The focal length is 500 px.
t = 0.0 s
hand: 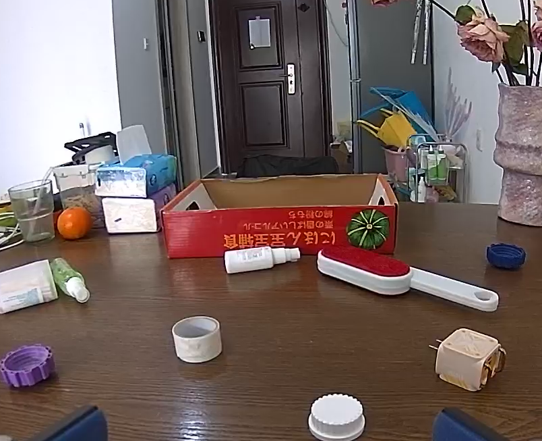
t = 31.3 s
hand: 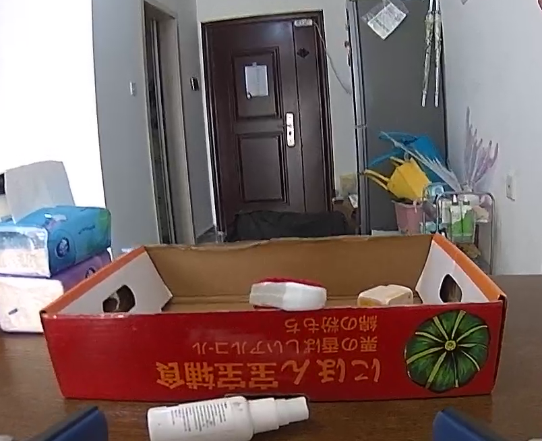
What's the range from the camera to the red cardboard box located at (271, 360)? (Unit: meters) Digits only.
0.32
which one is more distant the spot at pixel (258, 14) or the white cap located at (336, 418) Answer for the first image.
spot at pixel (258, 14)
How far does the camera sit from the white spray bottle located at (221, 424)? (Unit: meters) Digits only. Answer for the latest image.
0.27
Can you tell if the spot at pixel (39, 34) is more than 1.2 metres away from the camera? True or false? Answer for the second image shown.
true
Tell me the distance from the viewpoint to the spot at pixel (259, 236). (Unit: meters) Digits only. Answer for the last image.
1.84
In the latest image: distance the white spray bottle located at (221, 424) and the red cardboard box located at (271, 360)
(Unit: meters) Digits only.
0.06
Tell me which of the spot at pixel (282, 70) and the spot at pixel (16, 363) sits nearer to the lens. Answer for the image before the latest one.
spot at pixel (16, 363)
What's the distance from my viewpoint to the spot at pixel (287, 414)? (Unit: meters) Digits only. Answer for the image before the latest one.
0.36
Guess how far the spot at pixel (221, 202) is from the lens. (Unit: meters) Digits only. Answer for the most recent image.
4.93
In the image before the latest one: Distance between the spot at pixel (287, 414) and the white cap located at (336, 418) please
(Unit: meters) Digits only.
0.05
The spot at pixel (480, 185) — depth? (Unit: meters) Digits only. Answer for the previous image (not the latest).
2.06
